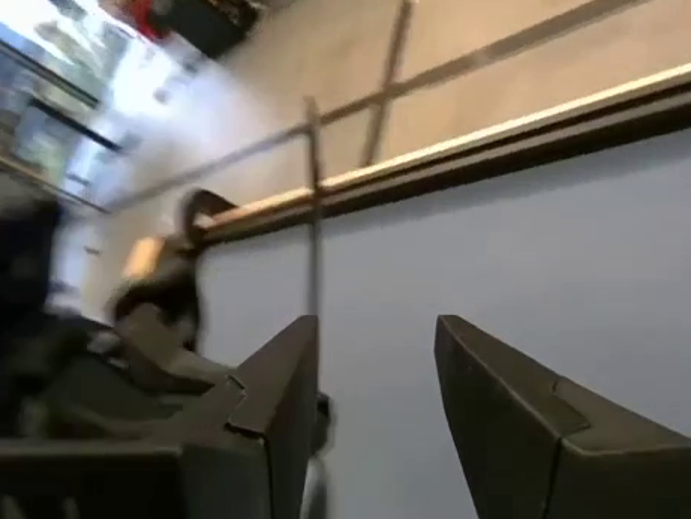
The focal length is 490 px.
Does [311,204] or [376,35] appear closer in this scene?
[311,204]

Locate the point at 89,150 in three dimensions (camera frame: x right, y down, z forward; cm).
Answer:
(-214.8, -91.1, 404.1)

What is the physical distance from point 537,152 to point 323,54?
8.464ft

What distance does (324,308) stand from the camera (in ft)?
1.229

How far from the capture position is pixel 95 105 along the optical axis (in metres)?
3.972

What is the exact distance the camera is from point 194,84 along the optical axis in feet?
13.280

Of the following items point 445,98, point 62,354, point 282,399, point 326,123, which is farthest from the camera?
point 326,123

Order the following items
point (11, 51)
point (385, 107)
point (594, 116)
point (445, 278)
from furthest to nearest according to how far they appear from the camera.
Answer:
point (11, 51)
point (385, 107)
point (445, 278)
point (594, 116)

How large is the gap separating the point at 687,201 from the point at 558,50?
149.6 centimetres

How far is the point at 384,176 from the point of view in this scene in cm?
36.8

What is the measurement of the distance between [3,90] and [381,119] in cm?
324.6

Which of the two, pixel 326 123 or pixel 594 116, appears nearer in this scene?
pixel 594 116

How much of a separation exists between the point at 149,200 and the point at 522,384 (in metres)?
3.852

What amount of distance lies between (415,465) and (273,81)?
297.0cm

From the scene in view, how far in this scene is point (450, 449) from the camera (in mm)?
258

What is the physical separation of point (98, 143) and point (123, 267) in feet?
4.605

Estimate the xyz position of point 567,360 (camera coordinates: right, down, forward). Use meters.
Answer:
(0.108, 0.049, 0.236)

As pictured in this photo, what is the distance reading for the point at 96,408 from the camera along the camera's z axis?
14.5 centimetres

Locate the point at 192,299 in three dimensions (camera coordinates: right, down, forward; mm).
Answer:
(-71, 18, 225)

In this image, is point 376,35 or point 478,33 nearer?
point 478,33

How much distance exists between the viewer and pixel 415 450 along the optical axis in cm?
27.2

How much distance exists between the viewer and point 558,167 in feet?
0.934

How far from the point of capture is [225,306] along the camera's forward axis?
475mm
